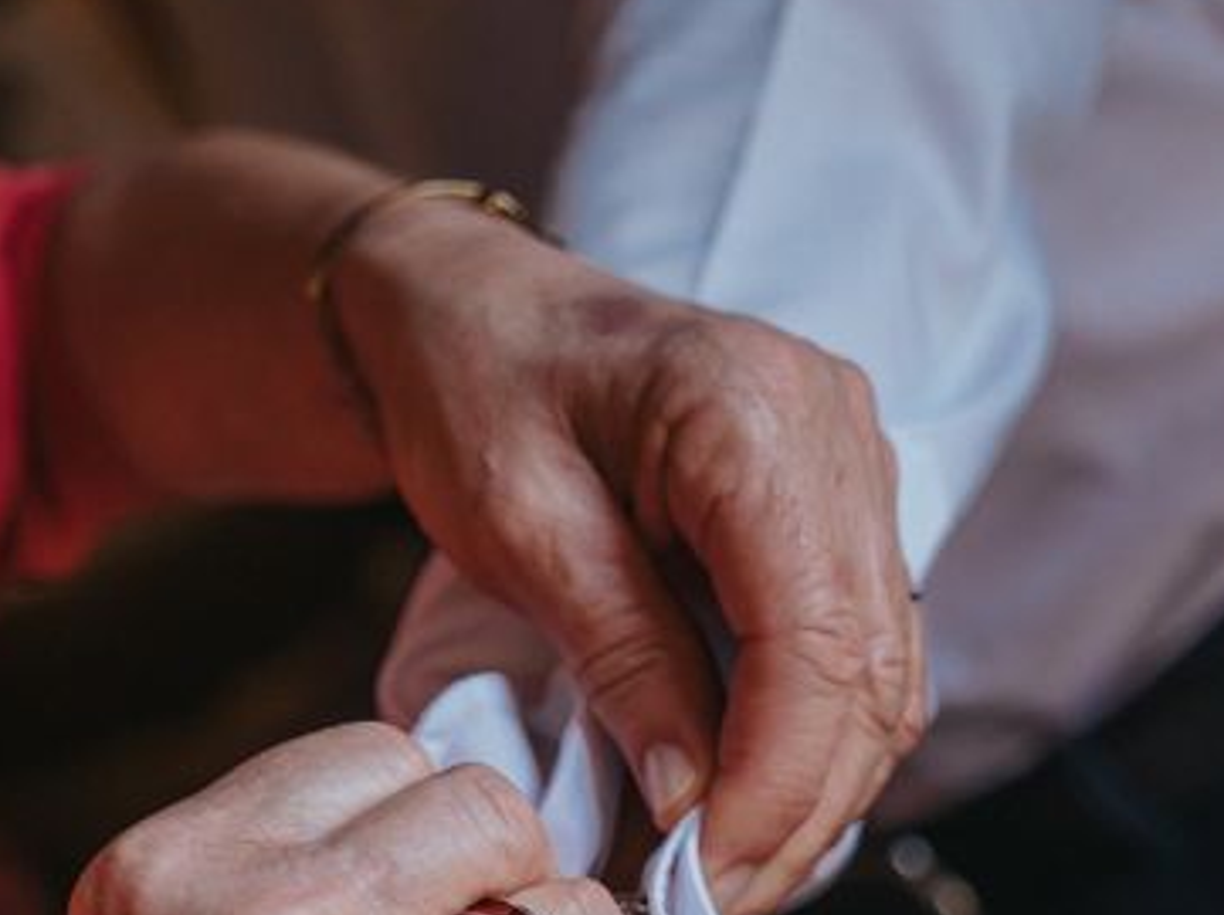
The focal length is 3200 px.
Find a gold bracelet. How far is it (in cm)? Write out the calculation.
Location: (361, 218)
Opposite edges: (320, 313), (479, 181)
Span in pixels = √((479 - 320)² + (313 - 181)²) = 207 px
True span ≈ 3.5 cm
Depth = focal length · true span / span in pixels = 3200 · 3.5 / 207 = 54.1 cm
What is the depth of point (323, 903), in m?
0.419
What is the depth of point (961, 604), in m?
0.633
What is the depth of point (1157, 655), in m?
0.635
